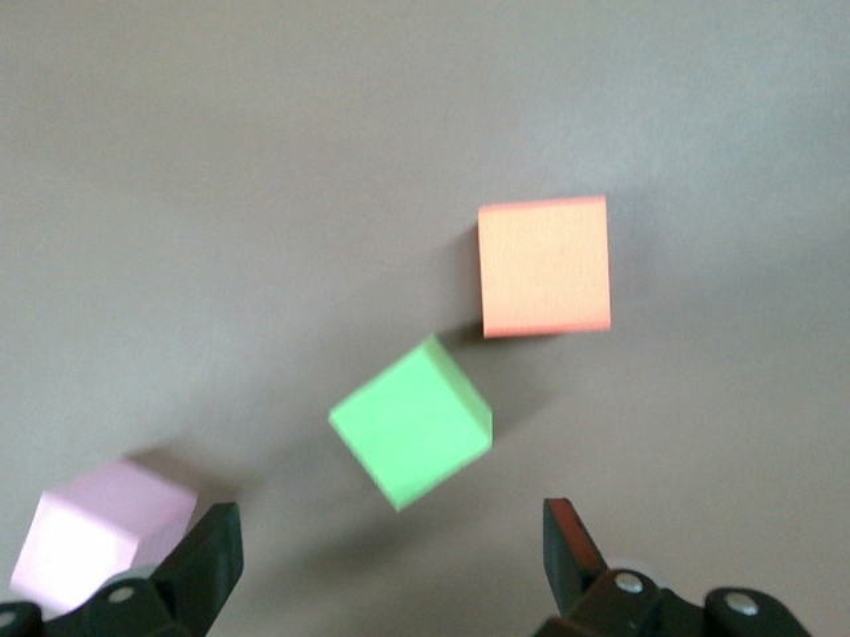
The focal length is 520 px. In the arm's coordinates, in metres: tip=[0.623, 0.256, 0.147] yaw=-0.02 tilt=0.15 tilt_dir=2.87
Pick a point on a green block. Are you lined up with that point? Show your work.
Green block: at (417, 424)
Where the gripper would land: (429, 429)
Gap right in the image ≈ -0.006 m
Gap up in the image ≈ 0.003 m
Image right, in the arm's axes = (cos(yaw), sin(yaw)) = (cos(-0.02), sin(-0.02)) = (1.000, -0.020)
Image up, in the arm's axes = (-sin(yaw), cos(yaw)) = (0.020, 1.000)
Move = gap right × image right + gap up × image up = -0.006 × (1.000, -0.020) + 0.003 × (0.020, 1.000) = (-0.006, 0.003) m
Goal = tip + move = (0.623, 0.256) + (-0.006, 0.003) = (0.617, 0.259) m
Distance to move = √((-0.006)² + 0.003²) = 0.007 m
Lined up (within 0.02 m)? 0.007 < 0.02, so yes
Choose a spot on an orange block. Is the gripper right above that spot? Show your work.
Orange block: at (545, 248)
Where the gripper would land: (429, 429)
Gap right in the image ≈ 0.054 m
Gap up in the image ≈ 0.086 m
Image right, in the arm's axes = (cos(yaw), sin(yaw)) = (cos(-0.02), sin(-0.02)) = (1.000, -0.020)
Image up, in the arm's axes = (-sin(yaw), cos(yaw)) = (0.020, 1.000)
Move = gap right × image right + gap up × image up = 0.054 × (1.000, -0.020) + 0.086 × (0.020, 1.000) = (0.056, 0.085) m
Goal = tip + move = (0.623, 0.256) + (0.056, 0.085) = (0.679, 0.341) m
Distance to move = √(0.056² + 0.085²) = 0.102 m
Lined up (within 0.02 m)? 0.102 ≥ 0.02, so no
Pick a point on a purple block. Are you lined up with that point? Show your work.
Purple block: at (120, 518)
Where the gripper would land: (429, 429)
Gap right in the image ≈ -0.182 m
Gap up in the image ≈ -0.061 m
Image right, in the arm's axes = (cos(yaw), sin(yaw)) = (cos(-0.02), sin(-0.02)) = (1.000, -0.020)
Image up, in the arm's axes = (-sin(yaw), cos(yaw)) = (0.020, 1.000)
Move = gap right × image right + gap up × image up = -0.182 × (1.000, -0.020) + (-0.061) × (0.020, 1.000) = (-0.183, -0.057) m
Goal = tip + move = (0.623, 0.256) + (-0.183, -0.057) = (0.440, 0.199) m
Distance to move = √((-0.183)² + (-0.057)²) = 0.192 m
Lined up (within 0.02 m)? 0.192 ≥ 0.02, so no
